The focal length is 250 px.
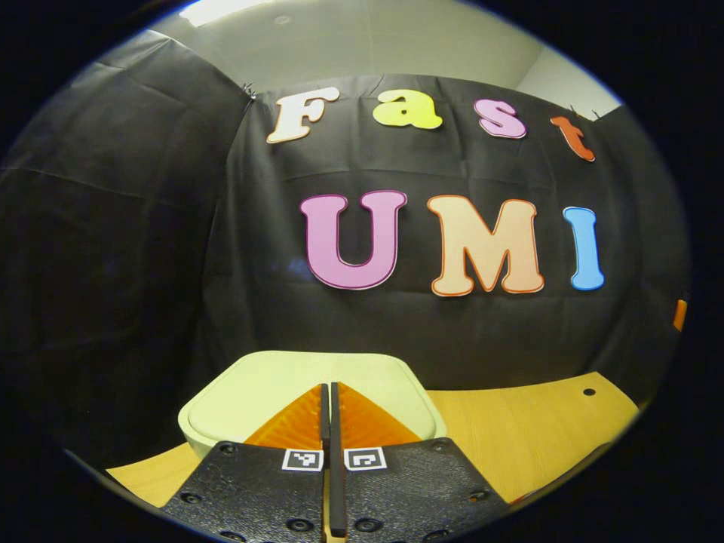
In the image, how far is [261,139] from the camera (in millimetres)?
700

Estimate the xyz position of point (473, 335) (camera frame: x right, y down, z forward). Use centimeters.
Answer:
(32.1, 20.1, 60.6)

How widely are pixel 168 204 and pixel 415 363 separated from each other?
2.833ft

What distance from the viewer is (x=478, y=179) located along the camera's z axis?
1.962 feet

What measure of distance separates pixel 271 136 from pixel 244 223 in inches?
15.10

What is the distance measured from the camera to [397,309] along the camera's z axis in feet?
2.096

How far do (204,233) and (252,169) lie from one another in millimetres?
306

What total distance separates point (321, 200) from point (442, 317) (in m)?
0.505

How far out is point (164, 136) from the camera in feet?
1.249

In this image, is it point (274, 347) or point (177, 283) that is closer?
point (177, 283)

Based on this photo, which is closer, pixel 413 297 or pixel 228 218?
pixel 413 297

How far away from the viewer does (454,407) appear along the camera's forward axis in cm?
51.0

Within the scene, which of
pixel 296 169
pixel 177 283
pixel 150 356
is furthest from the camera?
pixel 296 169

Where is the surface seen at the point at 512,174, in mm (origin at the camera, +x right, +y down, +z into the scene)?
(473, -333, 577)

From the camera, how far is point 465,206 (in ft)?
1.978

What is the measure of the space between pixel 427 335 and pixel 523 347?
1.098 feet

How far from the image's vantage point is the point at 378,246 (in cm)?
64.3

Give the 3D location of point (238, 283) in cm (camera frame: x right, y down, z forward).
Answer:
(-41.3, 4.7, 73.4)

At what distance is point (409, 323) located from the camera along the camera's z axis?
635mm

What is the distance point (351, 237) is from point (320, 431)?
60.7cm

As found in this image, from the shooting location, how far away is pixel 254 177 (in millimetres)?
713

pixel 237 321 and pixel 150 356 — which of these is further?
pixel 237 321

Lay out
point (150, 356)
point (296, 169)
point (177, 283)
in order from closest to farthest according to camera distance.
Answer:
point (150, 356), point (177, 283), point (296, 169)
